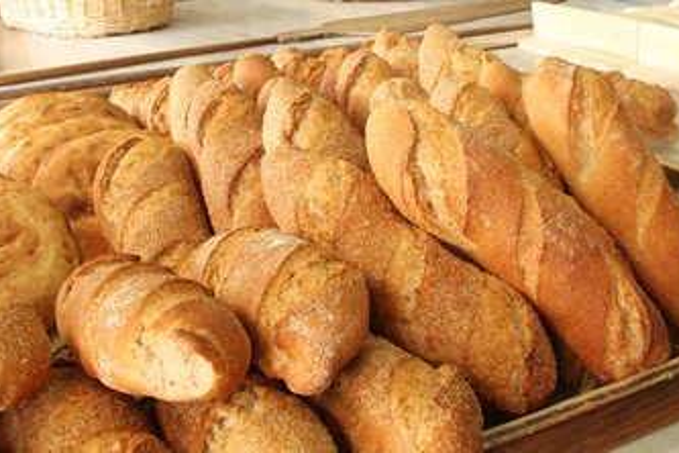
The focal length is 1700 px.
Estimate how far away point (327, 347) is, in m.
1.147
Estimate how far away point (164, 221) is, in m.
1.399
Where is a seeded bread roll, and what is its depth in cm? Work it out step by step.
Pixel: (518, 235)
Opposite edges: (374, 111), (663, 360)
Size in pixels = sqrt((663 - 374)^2 + (360 - 111)^2) = 381 px
Real size: about 29.1 cm
Depth = focal length * real size / size in pixels = 1700 * 29.1 / 381 = 129.8 cm
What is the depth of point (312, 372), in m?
1.141
